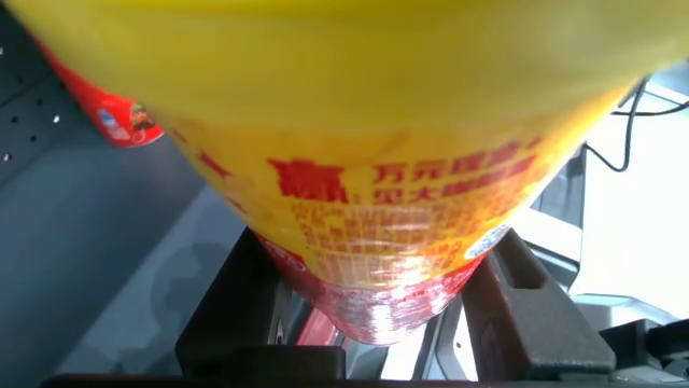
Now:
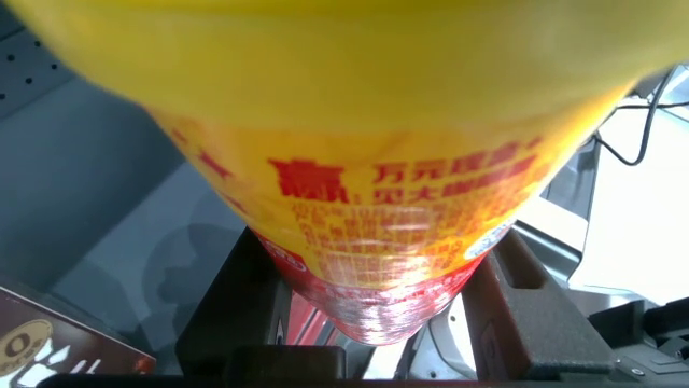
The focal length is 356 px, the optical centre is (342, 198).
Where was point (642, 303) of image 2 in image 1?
[643, 323]
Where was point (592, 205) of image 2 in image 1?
[584, 212]
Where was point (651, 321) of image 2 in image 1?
[654, 342]
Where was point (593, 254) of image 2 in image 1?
[592, 261]
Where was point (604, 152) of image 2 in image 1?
[591, 158]
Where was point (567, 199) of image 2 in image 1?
[559, 209]
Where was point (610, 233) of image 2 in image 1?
[605, 239]
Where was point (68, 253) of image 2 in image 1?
[67, 330]
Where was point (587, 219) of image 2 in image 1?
[580, 227]
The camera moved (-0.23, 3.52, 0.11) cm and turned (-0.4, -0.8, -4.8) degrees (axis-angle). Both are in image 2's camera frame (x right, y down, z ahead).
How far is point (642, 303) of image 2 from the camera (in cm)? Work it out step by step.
In image 1: (643, 323)
Lens distortion: small
Corrected for the turn = (643, 323) rotated by (0.4, 0.8, 4.8) degrees = (639, 347)
Disparity in y = 347 - 303 = 44 px
Pixels from centre = 347 - 198 = 149 px
Depth = (focal length × move down - pixels from centre × move ahead) / disparity = (356 × 3.52 - 149 × 0.11) / 44 = (1253.12 - 16.39) / 44 = 1236.73 / 44 = 28.1 cm
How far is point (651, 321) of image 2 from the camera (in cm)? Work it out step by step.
In image 1: (654, 342)
Lens distortion: small
Corrected for the turn = (654, 342) rotated by (0.4, 0.8, 4.8) degrees = (649, 367)
Disparity in y = 367 - 321 = 46 px
Pixels from centre = 367 - 198 = 169 px
Depth = (focal length × move down - pixels from centre × move ahead) / disparity = (356 × 3.52 - 169 × 0.11) / 46 = (1253.12 - 18.59) / 46 = 1234.53 / 46 = 26.8 cm
